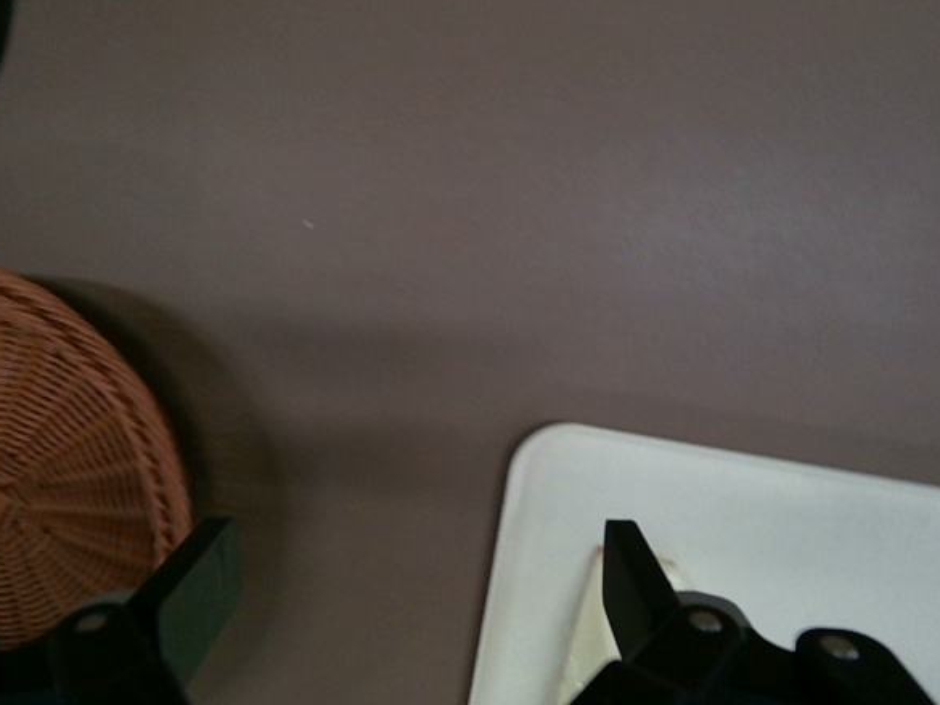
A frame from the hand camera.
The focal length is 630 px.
The end effector points straight at the tray located at column 789, row 530 after shifting 192 mm right and 92 mm down.
The side offset from the fingertips to the basket located at column 50, row 482 works out to 237 mm left.
Moving straight along its axis, the tool tip reaches the level of the basket located at column 50, row 482 after 196 mm.
